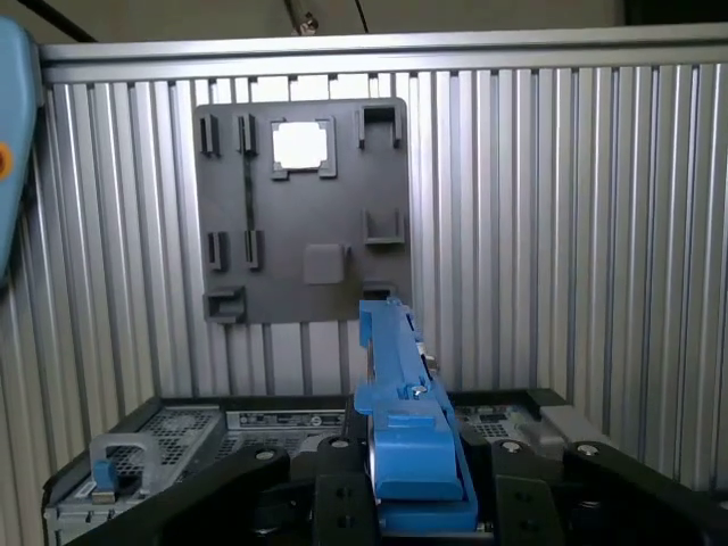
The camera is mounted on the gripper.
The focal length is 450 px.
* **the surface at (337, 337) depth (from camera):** 46.4 cm
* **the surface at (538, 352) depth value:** 46.3 cm
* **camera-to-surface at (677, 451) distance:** 47.0 cm
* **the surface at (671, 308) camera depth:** 45.9 cm
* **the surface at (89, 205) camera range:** 44.7 cm
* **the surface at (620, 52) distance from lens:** 44.4 cm
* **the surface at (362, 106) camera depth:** 42.0 cm
